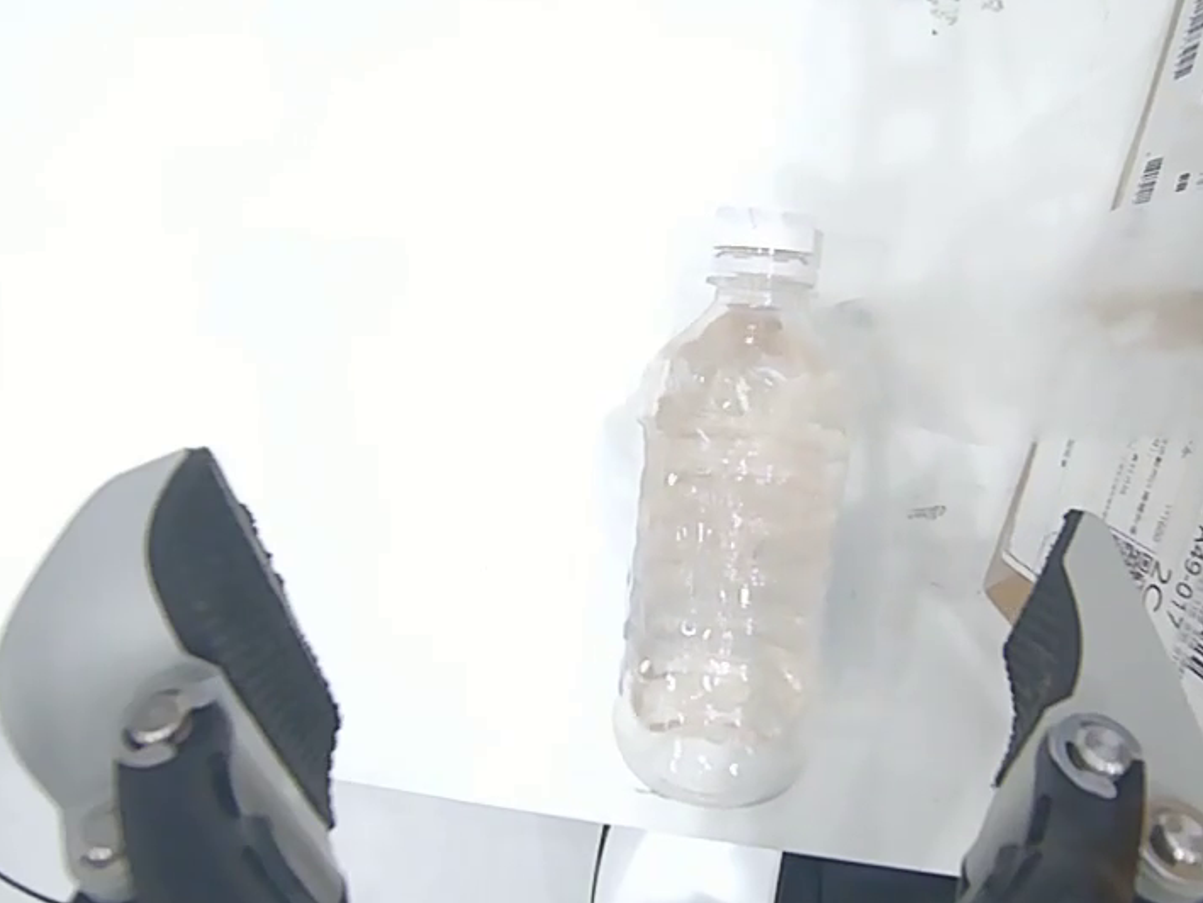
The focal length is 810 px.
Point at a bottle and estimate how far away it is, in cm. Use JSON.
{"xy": [749, 443], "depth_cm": 22.9}
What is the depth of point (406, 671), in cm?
31.6
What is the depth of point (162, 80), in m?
0.266
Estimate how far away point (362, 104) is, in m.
0.264
